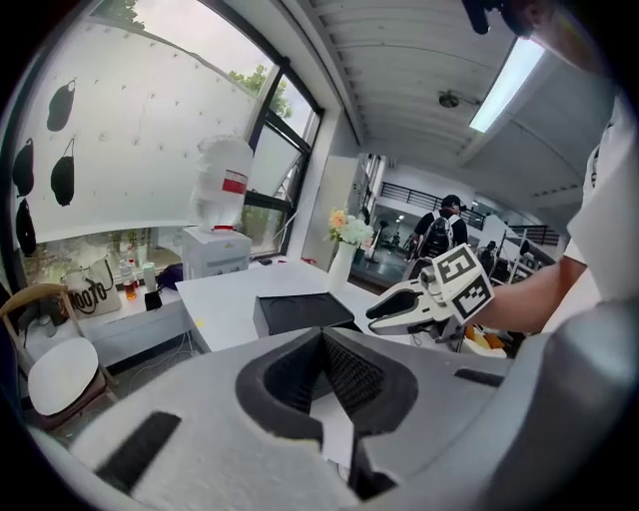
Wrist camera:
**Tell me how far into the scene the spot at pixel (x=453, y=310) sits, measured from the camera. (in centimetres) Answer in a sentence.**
Looking through the camera, the spot at pixel (x=453, y=310) is about 14.9 centimetres away.

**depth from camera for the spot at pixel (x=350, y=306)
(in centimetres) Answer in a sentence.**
From where the picture was taken, the spot at pixel (x=350, y=306) is about 59.8 centimetres away.

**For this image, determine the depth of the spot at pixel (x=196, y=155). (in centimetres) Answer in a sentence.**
Looking through the camera, the spot at pixel (x=196, y=155) is about 80.4 centimetres away.

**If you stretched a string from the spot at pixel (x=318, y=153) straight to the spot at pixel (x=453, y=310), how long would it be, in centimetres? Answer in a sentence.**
A straight line from the spot at pixel (x=318, y=153) to the spot at pixel (x=453, y=310) would be 224.3 centimetres long.

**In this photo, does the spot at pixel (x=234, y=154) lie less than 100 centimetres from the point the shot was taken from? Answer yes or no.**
Yes.

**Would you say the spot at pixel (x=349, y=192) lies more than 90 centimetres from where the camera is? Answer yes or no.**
Yes.

